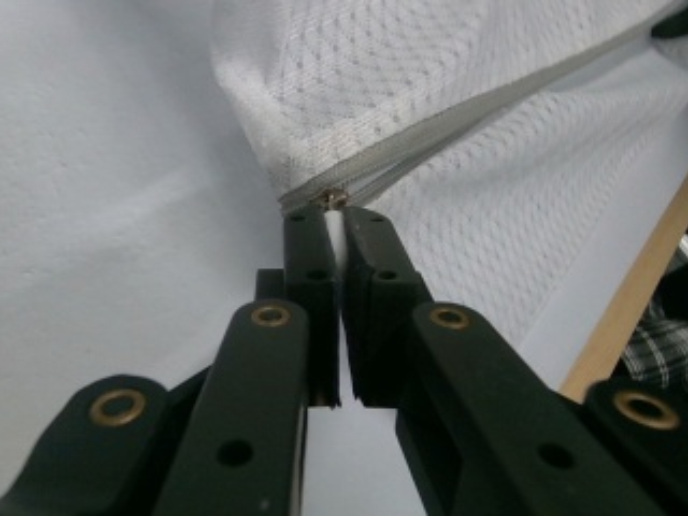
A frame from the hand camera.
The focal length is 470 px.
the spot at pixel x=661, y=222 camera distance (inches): 12
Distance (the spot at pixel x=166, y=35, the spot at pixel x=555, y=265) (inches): 7
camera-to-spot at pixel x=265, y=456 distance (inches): 2
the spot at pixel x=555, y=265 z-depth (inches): 9
